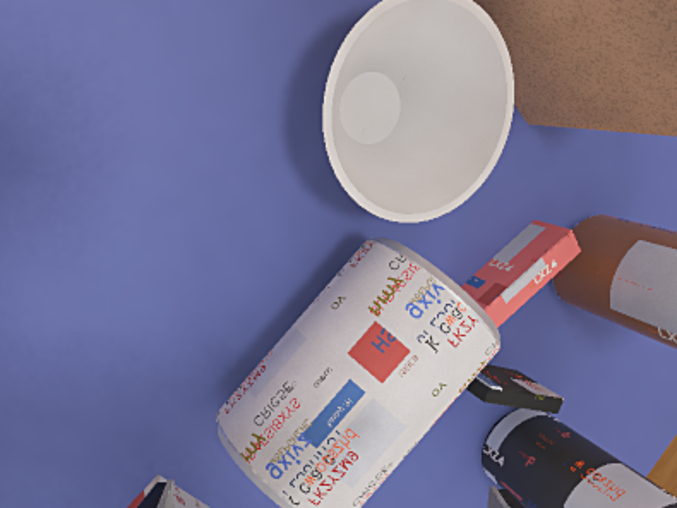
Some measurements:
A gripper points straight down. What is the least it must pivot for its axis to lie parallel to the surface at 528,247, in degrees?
0 degrees
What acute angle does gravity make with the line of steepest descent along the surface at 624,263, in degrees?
0 degrees
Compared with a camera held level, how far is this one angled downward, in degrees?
60 degrees
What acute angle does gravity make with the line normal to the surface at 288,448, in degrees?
42 degrees
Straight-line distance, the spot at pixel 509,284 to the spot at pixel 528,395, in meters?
0.060 m
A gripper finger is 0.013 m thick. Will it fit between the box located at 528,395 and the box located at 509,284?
Yes
